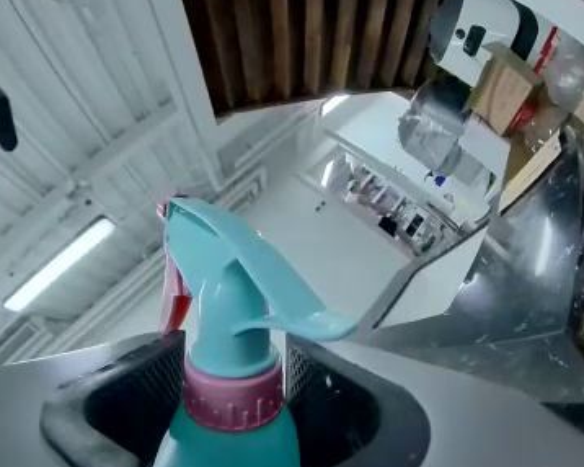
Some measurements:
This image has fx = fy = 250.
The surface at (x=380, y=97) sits 420 cm from the camera.
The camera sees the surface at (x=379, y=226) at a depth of 317 cm.
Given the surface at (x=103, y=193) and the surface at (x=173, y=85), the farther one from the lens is the surface at (x=103, y=193).
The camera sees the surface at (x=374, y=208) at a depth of 327 cm.
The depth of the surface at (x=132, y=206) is 209 cm.
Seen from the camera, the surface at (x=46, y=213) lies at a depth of 120 cm.
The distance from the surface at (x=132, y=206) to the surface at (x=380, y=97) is 447 cm.
